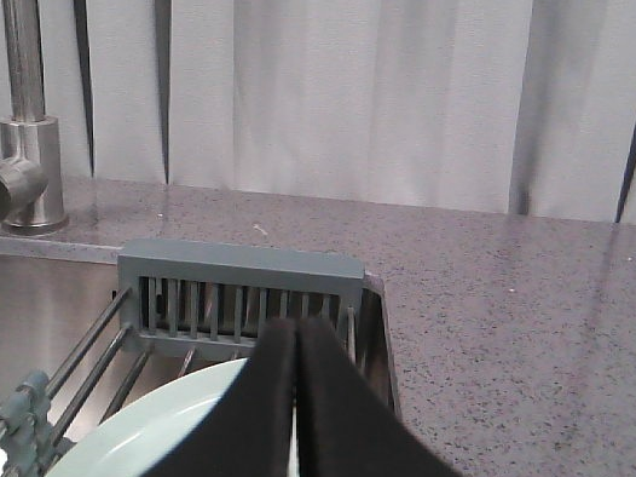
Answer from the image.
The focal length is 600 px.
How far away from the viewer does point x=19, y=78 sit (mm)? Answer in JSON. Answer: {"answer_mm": 455}
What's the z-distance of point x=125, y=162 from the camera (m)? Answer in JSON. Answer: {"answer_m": 0.604}
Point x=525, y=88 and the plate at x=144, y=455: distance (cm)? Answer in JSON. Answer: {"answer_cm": 45.9}
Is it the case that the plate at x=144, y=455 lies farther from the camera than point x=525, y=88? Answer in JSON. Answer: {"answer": false}
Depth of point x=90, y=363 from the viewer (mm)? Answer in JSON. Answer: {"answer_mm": 403}
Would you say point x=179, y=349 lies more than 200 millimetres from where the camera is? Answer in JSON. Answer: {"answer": true}
